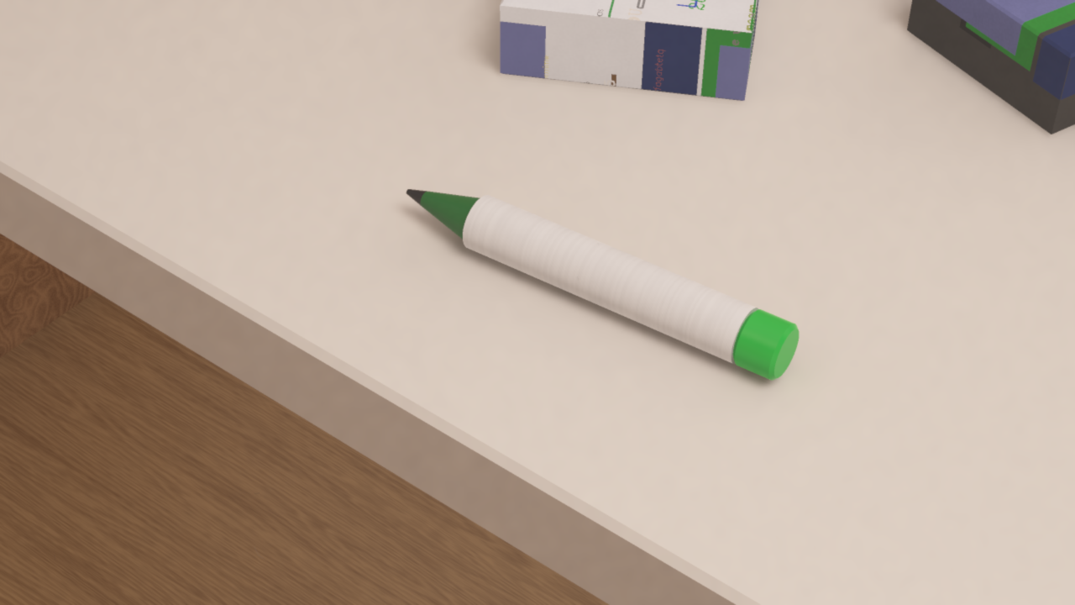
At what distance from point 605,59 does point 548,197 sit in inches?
2.21

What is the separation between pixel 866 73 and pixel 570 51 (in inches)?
3.55

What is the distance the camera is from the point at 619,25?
54.0 centimetres

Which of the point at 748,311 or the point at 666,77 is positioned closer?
the point at 748,311

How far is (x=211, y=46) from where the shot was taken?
56.8 centimetres

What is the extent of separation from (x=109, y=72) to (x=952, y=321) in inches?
10.13

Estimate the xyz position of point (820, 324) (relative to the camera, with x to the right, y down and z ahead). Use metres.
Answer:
(0.073, 0.006, 0.479)

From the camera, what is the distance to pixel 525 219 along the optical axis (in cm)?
48.5

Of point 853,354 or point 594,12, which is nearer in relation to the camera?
point 853,354

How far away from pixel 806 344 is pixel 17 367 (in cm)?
106.1

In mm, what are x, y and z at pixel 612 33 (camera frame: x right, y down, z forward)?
(22, -78, 542)

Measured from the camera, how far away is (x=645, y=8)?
541 mm

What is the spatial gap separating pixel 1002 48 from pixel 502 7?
5.74 inches

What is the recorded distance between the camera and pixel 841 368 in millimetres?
467

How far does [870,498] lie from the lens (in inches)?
17.13

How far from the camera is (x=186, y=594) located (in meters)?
1.266

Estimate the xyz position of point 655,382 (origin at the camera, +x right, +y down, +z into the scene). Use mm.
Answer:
(29, 20, 463)

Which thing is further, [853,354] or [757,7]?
[757,7]

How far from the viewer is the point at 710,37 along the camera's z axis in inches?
21.16

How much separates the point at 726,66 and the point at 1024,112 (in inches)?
3.47

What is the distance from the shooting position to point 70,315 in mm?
1470
